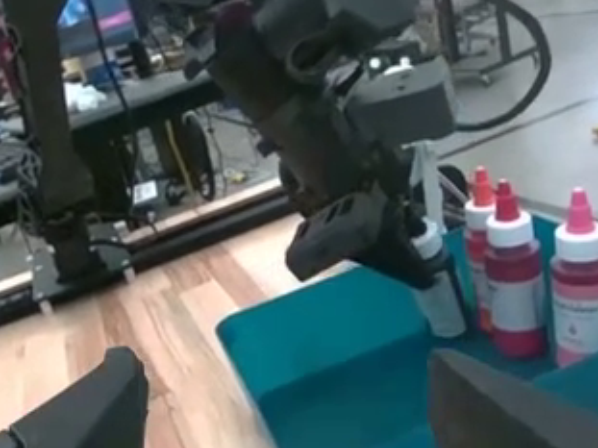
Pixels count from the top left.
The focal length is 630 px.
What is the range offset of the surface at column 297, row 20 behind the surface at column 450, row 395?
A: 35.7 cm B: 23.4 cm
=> B
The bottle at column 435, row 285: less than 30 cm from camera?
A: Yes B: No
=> B
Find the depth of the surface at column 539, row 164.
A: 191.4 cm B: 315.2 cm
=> B
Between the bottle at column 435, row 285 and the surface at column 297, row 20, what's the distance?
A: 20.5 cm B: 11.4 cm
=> A
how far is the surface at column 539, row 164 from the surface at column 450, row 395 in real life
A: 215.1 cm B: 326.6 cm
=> B
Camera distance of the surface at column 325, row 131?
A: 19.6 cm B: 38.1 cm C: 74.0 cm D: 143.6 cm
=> B
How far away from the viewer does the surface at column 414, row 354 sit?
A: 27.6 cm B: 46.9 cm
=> B
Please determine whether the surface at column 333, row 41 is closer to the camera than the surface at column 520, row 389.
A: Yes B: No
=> B
